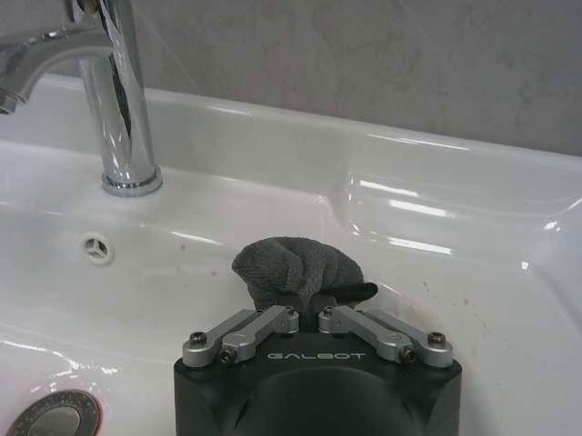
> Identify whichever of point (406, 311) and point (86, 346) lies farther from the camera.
point (86, 346)
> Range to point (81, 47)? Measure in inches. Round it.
8
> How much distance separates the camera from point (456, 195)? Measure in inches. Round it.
12
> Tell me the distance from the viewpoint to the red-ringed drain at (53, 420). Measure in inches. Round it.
11
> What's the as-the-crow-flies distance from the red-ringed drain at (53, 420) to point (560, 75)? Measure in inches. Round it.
19
